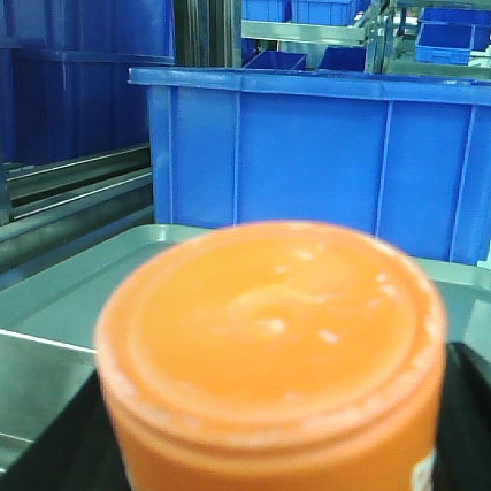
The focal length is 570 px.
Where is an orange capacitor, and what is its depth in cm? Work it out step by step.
Location: (273, 362)
Opposite edges: (99, 371), (444, 371)
Span in pixels = 444 - 99 = 345 px
Physical span ≈ 4.6 cm
Depth = focal length · physical span / span in pixels = 570 · 4.6 / 345 = 7.6 cm
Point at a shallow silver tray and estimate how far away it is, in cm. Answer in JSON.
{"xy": [61, 286], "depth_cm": 43.5}
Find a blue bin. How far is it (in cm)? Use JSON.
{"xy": [324, 160], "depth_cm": 51.9}
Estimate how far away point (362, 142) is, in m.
0.50
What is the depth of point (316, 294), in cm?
8.3
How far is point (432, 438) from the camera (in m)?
0.08
